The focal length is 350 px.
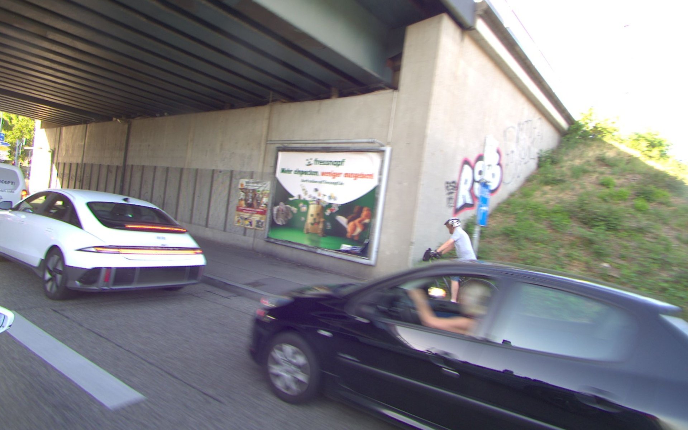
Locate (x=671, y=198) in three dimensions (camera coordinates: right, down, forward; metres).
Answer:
(9.36, -0.72, 10.15)

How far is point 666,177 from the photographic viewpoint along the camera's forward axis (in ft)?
36.5

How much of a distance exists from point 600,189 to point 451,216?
18.2 feet

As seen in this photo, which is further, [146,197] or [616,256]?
[146,197]

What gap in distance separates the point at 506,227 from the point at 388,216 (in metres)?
3.66

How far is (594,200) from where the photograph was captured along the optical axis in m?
9.72

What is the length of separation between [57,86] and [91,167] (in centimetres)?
570

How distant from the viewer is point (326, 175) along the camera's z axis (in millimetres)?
9407

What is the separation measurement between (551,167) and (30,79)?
19.9 meters

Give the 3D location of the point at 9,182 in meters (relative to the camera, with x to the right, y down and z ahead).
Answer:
(-8.94, -1.07, 9.42)

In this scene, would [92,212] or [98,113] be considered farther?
[98,113]

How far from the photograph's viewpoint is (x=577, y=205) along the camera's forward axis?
9481 millimetres

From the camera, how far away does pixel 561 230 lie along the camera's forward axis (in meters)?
9.28

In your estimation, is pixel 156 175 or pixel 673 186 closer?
pixel 673 186

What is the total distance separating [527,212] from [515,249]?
7.46ft

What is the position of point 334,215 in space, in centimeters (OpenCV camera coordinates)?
(-29, -23, 914)

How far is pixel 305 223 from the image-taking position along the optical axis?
9732mm

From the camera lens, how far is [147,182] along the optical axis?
15.4 m

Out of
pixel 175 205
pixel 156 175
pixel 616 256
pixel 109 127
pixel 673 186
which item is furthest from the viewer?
pixel 109 127

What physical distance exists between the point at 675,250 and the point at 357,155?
7.63 m

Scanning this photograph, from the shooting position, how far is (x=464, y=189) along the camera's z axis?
9.47 meters

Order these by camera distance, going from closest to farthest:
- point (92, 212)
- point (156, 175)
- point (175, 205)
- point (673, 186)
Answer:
point (92, 212) → point (673, 186) → point (175, 205) → point (156, 175)

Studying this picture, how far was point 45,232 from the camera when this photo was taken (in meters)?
5.08
